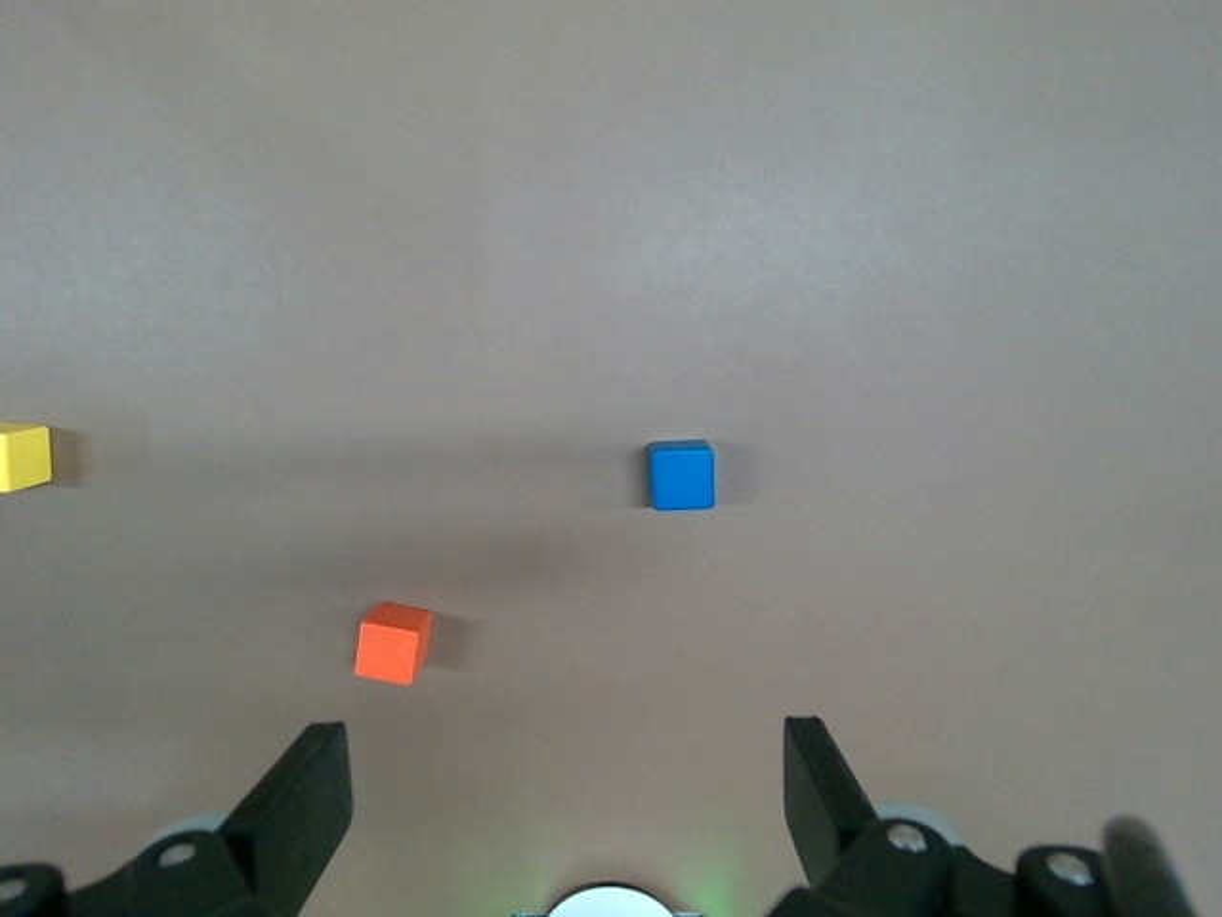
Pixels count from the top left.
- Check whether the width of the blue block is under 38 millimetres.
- no
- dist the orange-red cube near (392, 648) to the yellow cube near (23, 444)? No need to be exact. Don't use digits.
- three hundred fifty-three millimetres
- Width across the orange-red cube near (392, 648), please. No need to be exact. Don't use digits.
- fifty-six millimetres
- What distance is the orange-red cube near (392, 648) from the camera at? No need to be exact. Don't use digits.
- six hundred twenty-two millimetres
